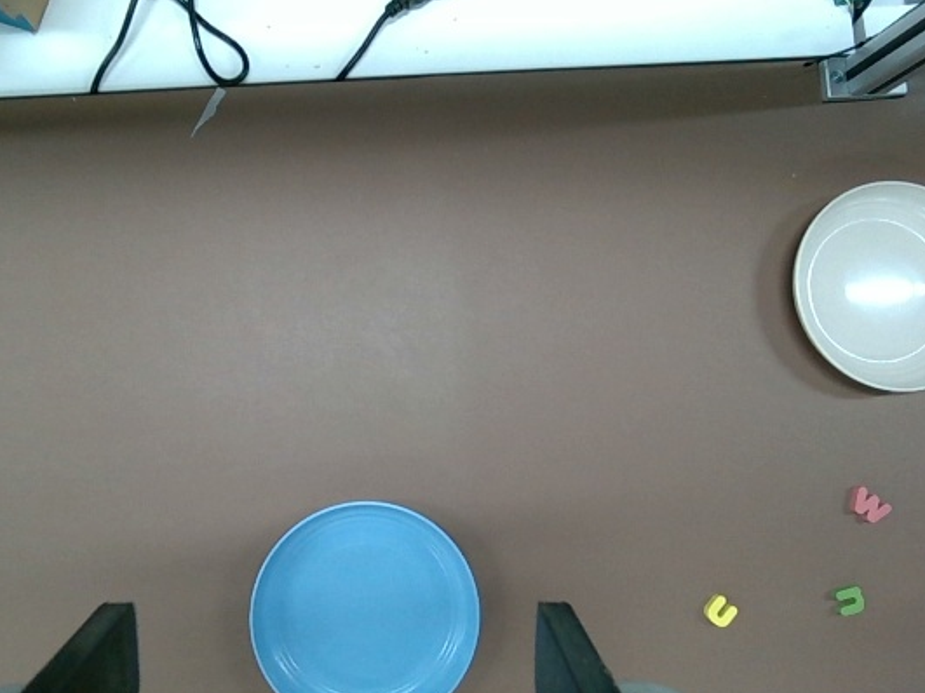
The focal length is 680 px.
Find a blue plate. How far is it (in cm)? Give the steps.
Location: (366, 606)
Edge pixels: (251, 618), (479, 618)
Size in the image = 479 - 251 = 228 px
Actual size ≈ 19.8 cm
Distance = focal length × actual size / size in the image = 680 × 19.8 / 228 = 59.1 cm
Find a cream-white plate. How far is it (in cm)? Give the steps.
Location: (866, 253)
Edge pixels: (864, 185), (864, 383)
Size in the image = 383 - 185 = 198 px
Actual size ≈ 19.0 cm
Distance = focal length × actual size / size in the image = 680 × 19.0 / 198 = 65.3 cm
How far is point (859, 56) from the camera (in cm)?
62.4
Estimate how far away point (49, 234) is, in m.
0.612
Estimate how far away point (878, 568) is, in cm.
62.4
